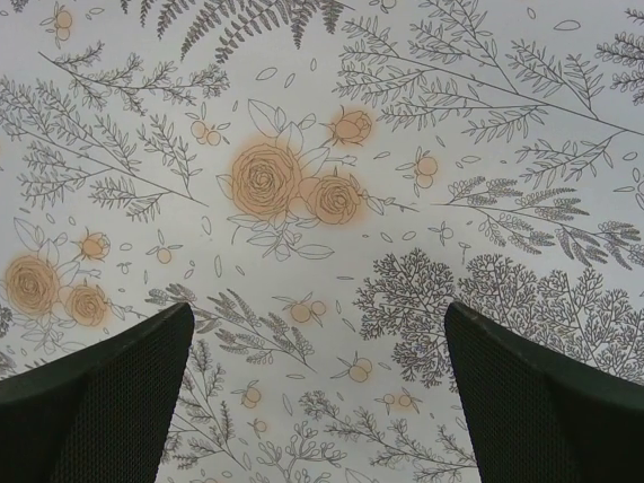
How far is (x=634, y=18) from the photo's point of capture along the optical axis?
0.688 ft

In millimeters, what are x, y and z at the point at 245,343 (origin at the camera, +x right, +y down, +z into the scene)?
(-46, 61, 261)

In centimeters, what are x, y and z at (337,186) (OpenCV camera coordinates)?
(0.9, -3.0, 24.2)

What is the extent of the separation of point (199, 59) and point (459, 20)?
14.0 centimetres

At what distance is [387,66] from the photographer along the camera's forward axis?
23.2 centimetres

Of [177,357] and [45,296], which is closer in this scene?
[177,357]

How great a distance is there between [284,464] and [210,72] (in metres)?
0.23

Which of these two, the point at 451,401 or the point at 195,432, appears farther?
the point at 195,432

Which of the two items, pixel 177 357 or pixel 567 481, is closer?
pixel 567 481

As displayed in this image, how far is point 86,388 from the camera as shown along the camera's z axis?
0.08 m

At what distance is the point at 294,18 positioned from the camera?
0.780 feet

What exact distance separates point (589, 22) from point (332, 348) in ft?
0.69

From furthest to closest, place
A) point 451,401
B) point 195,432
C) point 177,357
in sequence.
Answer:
point 195,432
point 451,401
point 177,357

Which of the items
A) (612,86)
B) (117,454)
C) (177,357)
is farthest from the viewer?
(612,86)

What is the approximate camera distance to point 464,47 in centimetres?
22.4

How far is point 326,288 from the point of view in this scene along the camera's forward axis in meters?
0.25

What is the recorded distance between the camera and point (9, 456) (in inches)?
2.44

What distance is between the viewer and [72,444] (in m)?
0.08

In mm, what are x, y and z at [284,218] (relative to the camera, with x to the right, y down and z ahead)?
(-21, -13, 250)

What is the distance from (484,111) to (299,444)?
21.4cm

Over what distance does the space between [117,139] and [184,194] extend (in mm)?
53

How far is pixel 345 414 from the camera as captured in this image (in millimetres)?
255

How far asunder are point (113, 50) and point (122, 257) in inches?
4.79
